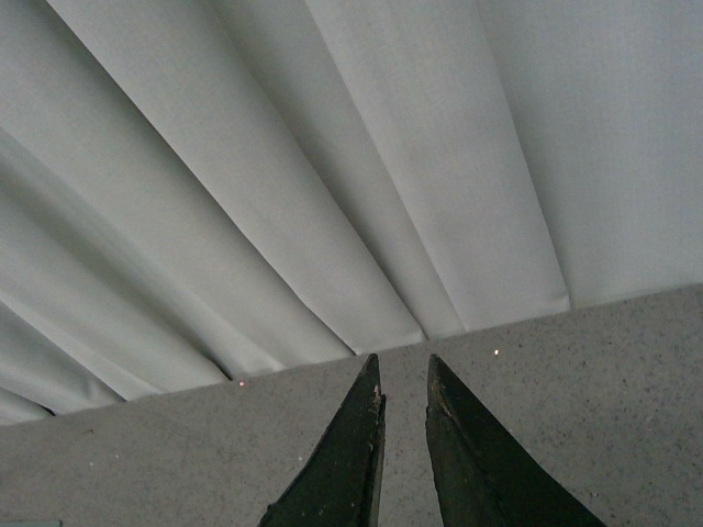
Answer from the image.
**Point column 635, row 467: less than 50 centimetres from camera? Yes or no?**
yes

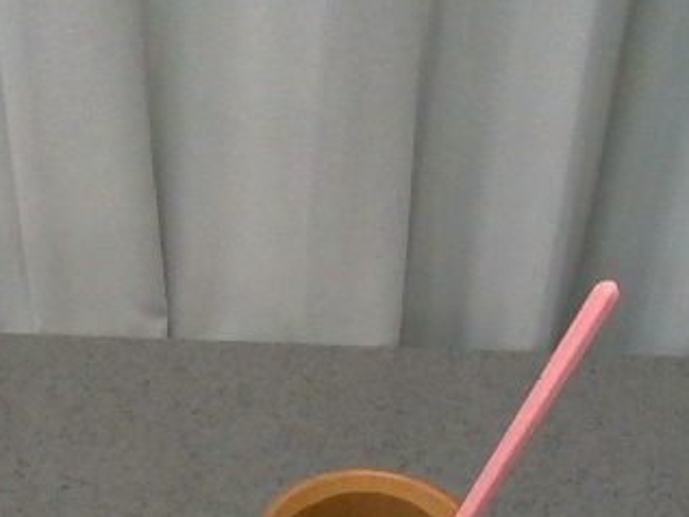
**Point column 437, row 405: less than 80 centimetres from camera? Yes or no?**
yes

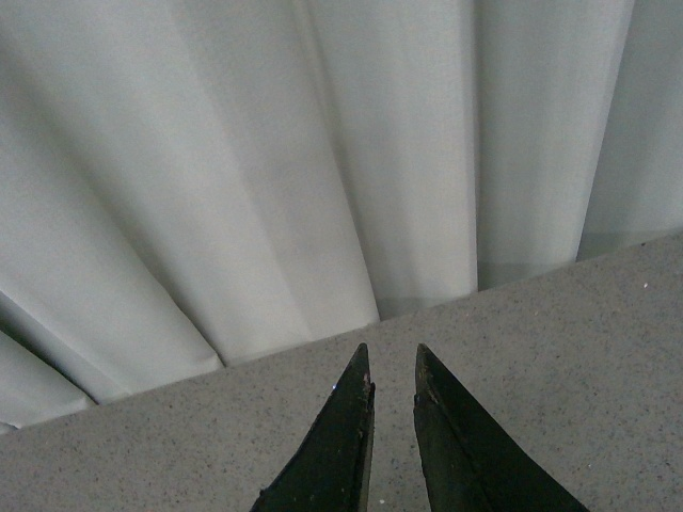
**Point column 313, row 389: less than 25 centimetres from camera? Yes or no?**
no

